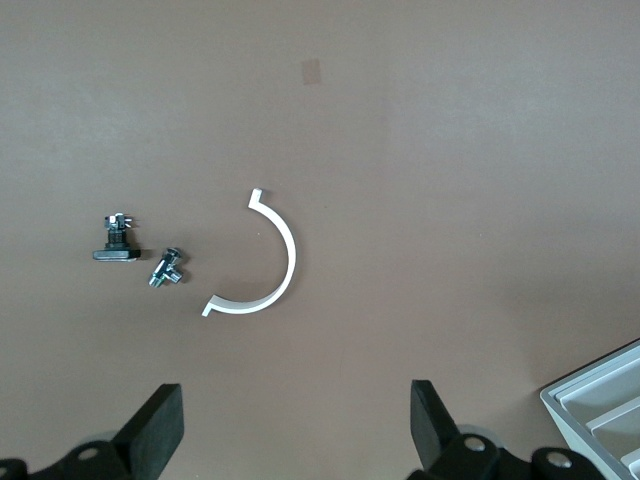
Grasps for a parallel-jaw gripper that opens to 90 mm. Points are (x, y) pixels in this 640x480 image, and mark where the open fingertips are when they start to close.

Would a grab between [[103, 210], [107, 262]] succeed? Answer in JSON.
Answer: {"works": true}

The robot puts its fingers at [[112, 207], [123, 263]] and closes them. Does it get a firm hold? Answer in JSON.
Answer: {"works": true}

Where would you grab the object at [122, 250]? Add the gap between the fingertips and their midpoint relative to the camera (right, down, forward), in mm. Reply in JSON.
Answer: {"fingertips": [[106, 209], [132, 266]], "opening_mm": 85, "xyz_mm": [-283, -8, 536]}

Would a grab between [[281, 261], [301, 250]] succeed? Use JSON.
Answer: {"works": true}

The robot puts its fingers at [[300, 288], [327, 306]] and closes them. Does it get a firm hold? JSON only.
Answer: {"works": false, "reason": "misses"}

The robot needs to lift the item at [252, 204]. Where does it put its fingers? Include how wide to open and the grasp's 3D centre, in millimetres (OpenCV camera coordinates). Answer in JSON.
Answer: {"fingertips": [[278, 272], [297, 280]], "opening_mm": 28, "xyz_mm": [-49, 46, 547]}

